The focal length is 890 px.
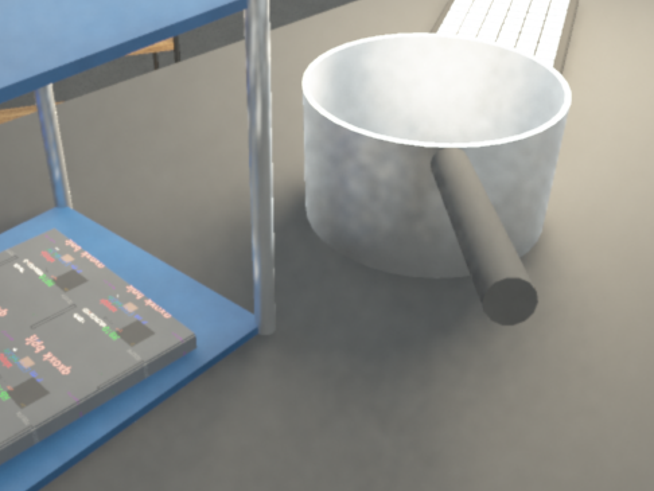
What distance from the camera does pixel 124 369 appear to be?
0.47m

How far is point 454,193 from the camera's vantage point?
0.45m

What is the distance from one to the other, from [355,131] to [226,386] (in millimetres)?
165

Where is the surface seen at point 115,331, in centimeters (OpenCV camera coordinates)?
(-11.8, 4.8, 49.0)

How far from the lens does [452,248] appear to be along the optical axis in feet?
1.80

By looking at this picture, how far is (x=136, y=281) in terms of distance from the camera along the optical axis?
544 millimetres

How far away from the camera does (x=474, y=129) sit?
670 millimetres

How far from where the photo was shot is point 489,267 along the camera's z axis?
14.48 inches

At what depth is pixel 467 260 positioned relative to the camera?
39.3 centimetres

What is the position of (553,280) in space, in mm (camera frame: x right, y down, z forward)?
(141, 22, 563)

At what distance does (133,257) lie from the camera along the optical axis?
564 mm

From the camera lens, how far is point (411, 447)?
1.466 ft

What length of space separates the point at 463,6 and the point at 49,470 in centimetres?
66.5

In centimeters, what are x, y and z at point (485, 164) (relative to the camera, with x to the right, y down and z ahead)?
(9.1, -4.7, 51.6)
